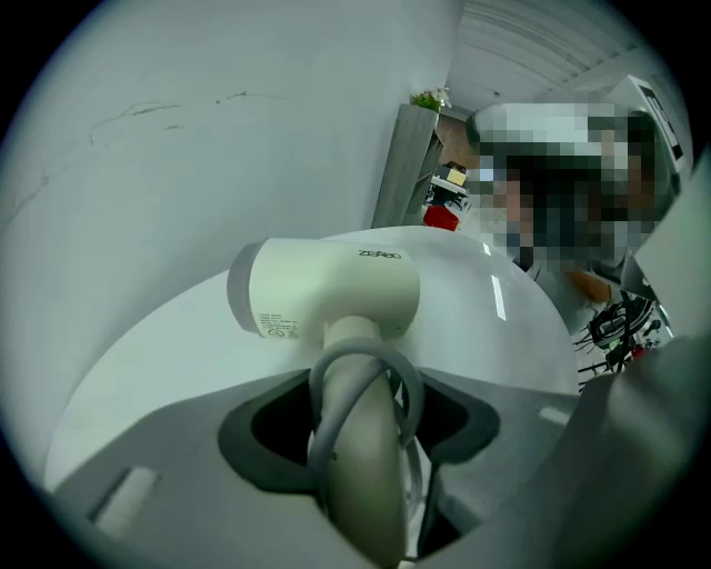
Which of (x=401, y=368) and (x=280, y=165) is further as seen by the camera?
(x=280, y=165)

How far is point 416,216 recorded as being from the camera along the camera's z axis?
102.6 centimetres

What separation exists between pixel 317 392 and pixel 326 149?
36.3 cm

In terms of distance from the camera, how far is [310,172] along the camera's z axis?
26.2 centimetres

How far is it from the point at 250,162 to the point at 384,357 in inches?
9.85

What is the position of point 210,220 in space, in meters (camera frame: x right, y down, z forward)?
(-0.169, -0.074, 0.151)

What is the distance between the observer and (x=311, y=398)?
0.281 ft

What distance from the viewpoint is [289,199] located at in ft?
0.825

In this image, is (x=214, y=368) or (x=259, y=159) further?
(x=259, y=159)

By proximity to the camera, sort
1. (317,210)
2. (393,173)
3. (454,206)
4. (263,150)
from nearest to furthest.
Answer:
(263,150)
(317,210)
(393,173)
(454,206)

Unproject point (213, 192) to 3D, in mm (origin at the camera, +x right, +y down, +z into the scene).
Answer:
(-159, -103, 139)

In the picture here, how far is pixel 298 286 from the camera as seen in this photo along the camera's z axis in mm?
106

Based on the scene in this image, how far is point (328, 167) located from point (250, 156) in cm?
17.6

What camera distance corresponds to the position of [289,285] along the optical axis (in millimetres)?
106

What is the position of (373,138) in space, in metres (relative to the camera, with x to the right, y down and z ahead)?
(0.048, -0.407, 0.377)

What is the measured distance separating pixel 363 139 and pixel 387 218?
374 millimetres

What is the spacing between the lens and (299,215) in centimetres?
29.2

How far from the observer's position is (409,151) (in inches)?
18.99

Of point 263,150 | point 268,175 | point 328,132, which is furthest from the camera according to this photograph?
point 328,132

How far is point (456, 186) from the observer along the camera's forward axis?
2077mm

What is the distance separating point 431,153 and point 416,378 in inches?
38.67

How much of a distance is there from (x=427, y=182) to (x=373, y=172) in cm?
63.4

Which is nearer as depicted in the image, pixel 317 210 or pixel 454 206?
pixel 317 210
